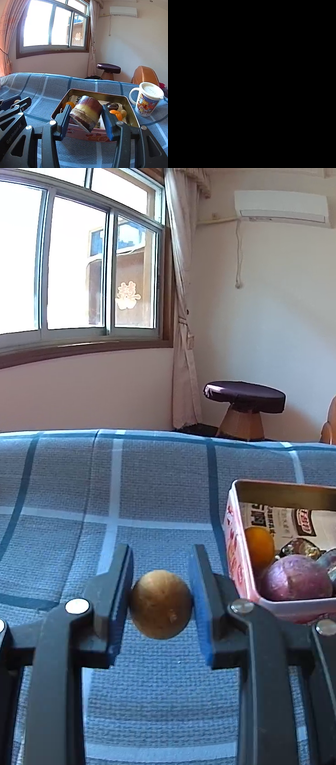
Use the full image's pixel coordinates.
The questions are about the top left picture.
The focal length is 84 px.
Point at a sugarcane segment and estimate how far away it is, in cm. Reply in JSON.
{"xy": [86, 113], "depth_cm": 9.0}
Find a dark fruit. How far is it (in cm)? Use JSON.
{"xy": [112, 105], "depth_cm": 24.3}
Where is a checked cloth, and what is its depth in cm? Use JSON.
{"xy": [43, 85], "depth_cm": 32.1}
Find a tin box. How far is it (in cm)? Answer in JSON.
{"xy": [132, 109], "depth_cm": 20.0}
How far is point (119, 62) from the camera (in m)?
2.190
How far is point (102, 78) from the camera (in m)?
2.059
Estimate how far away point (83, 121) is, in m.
0.085
